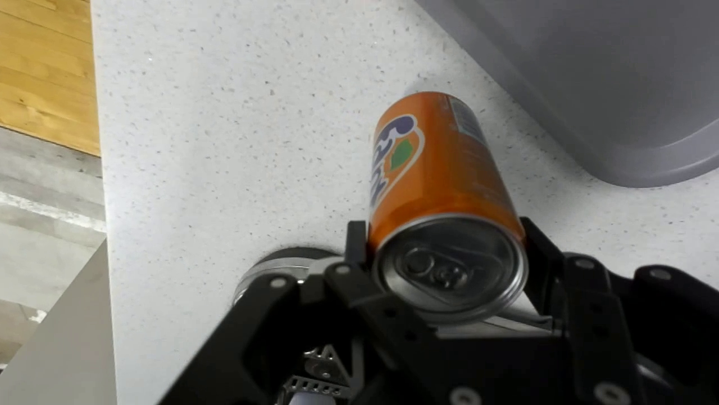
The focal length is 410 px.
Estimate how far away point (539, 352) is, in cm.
8.8
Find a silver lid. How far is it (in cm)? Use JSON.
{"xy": [450, 263], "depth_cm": 14.8}
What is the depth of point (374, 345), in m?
0.090
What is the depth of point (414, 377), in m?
0.074
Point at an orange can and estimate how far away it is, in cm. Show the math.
Pixel: (445, 238)
Edges: (368, 240), (502, 183)
Size in pixels = √((502 − 368)² + (240 − 183)²) = 146 px
Real size ≈ 5.5 cm
Distance from the camera = focal length × real size ÷ size in pixels = 410 × 5.5 ÷ 146 = 15.4 cm
